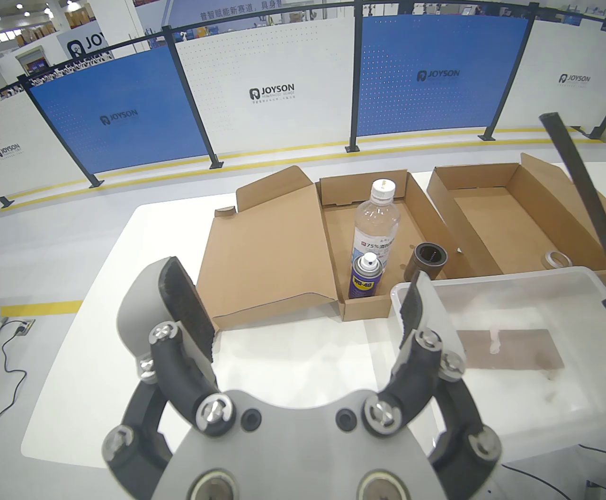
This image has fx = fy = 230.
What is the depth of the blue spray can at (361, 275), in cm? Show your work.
Physical size ≈ 4.1 cm
Opposite edges: (351, 274), (380, 278)
Apparent size = √((380 − 351)² + (278 − 274)²) = 29 px
Depth = focal length × physical size ÷ apparent size = 230 × 4.1 ÷ 29 = 32.5 cm
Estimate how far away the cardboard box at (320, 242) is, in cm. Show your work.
Physical size ≈ 48.9 cm
Opposite edges: (205, 250), (449, 235)
Apparent size = √((449 − 205)² + (250 − 235)²) = 244 px
Depth = focal length × physical size ÷ apparent size = 230 × 48.9 ÷ 244 = 46.1 cm
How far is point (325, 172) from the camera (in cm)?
213.5
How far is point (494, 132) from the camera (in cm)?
235.4
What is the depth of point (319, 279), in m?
0.36
